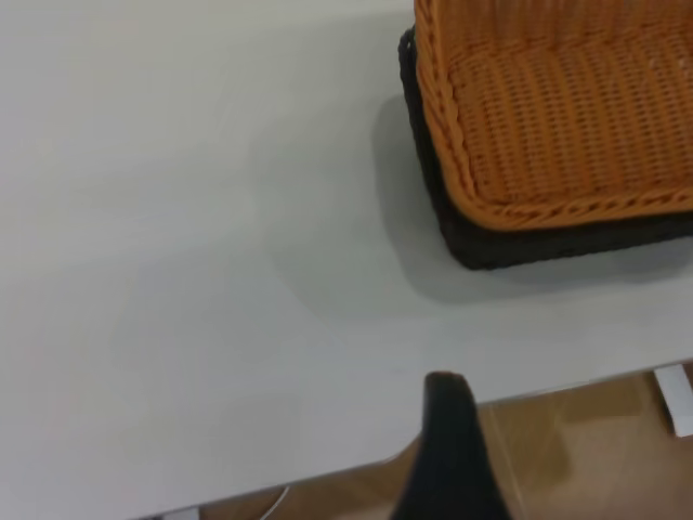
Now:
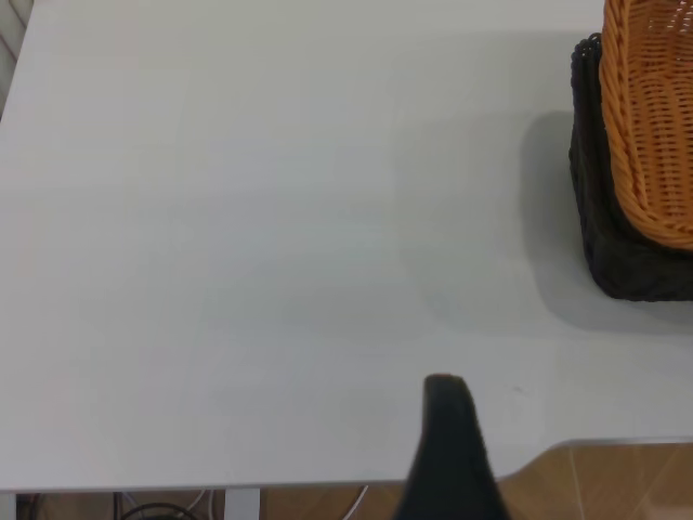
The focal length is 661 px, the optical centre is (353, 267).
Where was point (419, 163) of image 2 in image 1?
[276, 165]
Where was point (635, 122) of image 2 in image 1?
[464, 108]
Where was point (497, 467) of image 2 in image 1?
[386, 449]
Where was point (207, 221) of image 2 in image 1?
[67, 259]
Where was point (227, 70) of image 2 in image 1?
[64, 96]
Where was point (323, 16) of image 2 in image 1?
[156, 25]
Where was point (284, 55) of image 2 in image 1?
[122, 72]
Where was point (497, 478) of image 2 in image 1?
[387, 459]
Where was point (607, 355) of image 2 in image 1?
[473, 325]
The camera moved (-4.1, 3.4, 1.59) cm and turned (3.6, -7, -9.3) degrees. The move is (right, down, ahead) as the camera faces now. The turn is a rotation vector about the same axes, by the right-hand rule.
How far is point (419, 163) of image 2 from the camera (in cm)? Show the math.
In image 1: (276, 165)
Lens distortion: small
Corrected for the turn = (276, 165) rotated by (-3.6, 7, 9.3) degrees = (371, 203)
Shift in x = 371 - 419 = -48 px
Pixels from centre = 371 - 353 = 18 px
Depth = (focal length · move right - pixels from centre · move ahead) / shift = (661 · (-4.1) - 18 · 1.59) / (-48) = (-2710.1 - 28.62) / (-48) = -2738.72 / (-48) = 57.1 cm
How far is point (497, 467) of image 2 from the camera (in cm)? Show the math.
In image 1: (386, 449)
Lens distortion: small
Corrected for the turn = (386, 449) rotated by (-3.6, 7, 9.3) degrees = (435, 506)
Shift in x = 435 - 497 = -62 px
Pixels from centre = 435 - 353 = 82 px
Depth = (focal length · move right - pixels from centre · move ahead) / shift = (661 · (-4.1) - 82 · 1.59) / (-62) = (-2710.1 - 130.38) / (-62) = -2840.48 / (-62) = 45.8 cm
